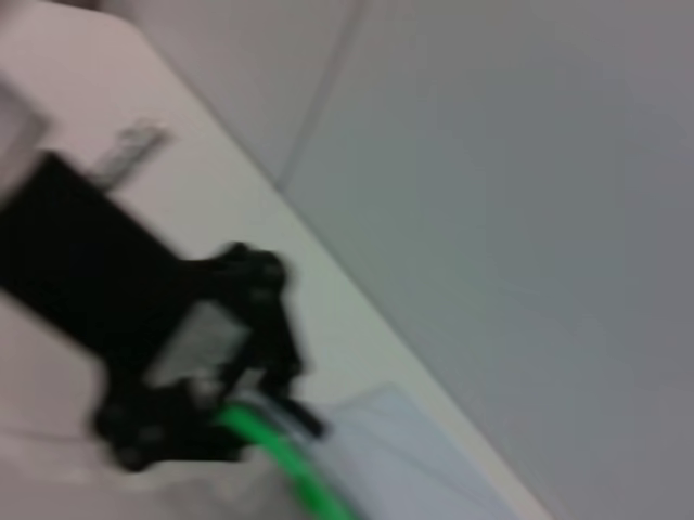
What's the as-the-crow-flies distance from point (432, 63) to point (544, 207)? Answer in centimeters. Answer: 12.8 centimeters
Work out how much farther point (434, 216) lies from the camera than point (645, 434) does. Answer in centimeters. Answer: 9.4 centimeters
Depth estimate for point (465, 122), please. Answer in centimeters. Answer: 44.0 centimeters
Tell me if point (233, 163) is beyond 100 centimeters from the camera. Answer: no
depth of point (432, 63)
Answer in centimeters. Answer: 45.0 centimeters
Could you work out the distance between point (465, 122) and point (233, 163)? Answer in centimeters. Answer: 24.2 centimeters
